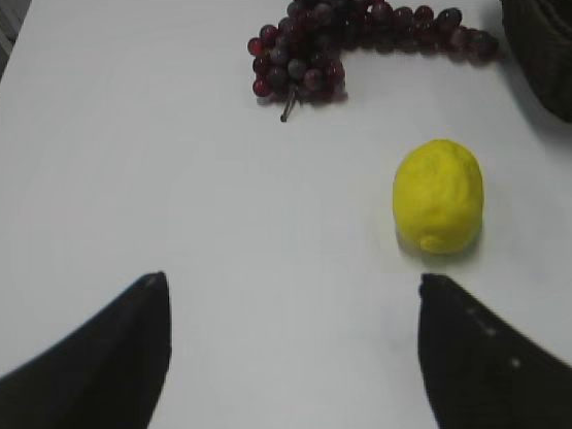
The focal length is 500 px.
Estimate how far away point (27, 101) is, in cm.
48.1
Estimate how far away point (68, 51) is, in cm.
52.1
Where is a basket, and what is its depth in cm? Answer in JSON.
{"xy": [554, 36], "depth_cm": 35.5}
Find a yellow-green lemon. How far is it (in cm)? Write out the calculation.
Position in the image: (439, 196)
Endpoints: (438, 139), (438, 256)
Size in the image = 256 − 139 = 117 px
Physical size ≈ 8.1 cm
Distance = focal length × physical size ÷ size in the image = 500 × 8.1 ÷ 117 = 34.6 cm
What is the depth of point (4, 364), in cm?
33.6
